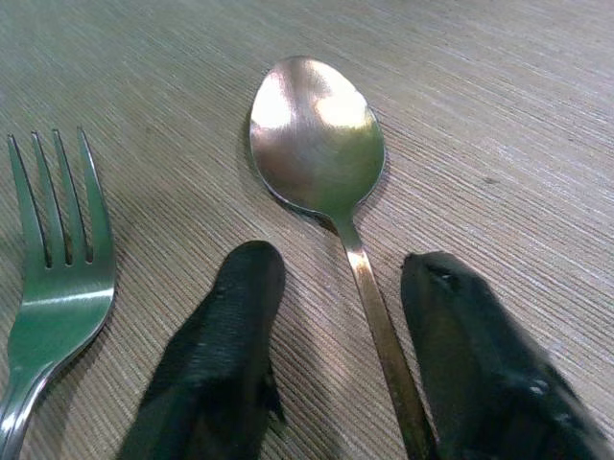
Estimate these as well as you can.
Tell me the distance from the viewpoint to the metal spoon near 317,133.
Around 12.6 cm.
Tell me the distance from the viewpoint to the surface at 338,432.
Around 8.9 cm.
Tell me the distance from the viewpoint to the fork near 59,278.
Around 11.3 cm.
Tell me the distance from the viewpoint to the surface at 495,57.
Around 15.8 cm.
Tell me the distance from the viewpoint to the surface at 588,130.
Around 13.5 cm.
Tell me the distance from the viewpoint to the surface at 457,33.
Around 16.8 cm.
